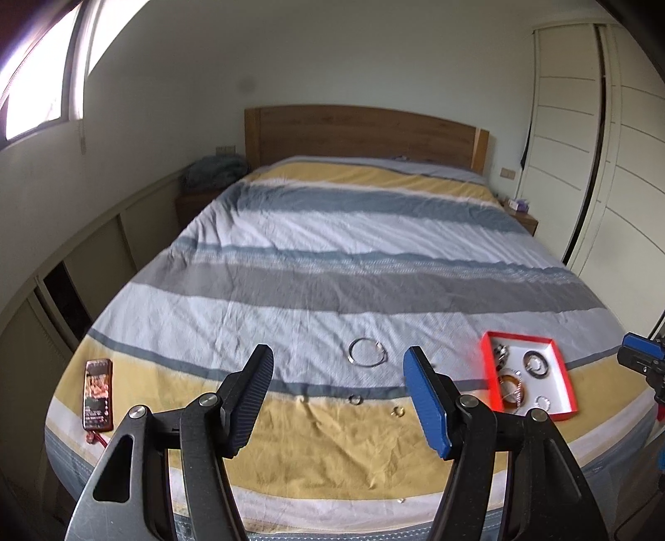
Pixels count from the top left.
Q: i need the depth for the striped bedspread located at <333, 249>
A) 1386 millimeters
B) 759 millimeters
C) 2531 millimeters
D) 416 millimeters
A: B
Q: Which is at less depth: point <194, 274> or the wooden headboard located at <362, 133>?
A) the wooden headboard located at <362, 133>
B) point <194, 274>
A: B
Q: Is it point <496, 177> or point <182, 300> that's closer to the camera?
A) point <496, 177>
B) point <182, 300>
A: B
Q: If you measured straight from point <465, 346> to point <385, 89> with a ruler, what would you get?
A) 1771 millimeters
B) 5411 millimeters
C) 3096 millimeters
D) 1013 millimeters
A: A
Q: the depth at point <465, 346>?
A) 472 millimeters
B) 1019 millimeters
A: A
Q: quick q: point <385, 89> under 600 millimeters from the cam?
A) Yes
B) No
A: B
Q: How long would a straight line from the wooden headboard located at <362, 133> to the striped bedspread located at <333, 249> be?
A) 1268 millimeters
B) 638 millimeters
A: A
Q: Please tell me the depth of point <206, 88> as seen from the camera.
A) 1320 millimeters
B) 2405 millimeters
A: A
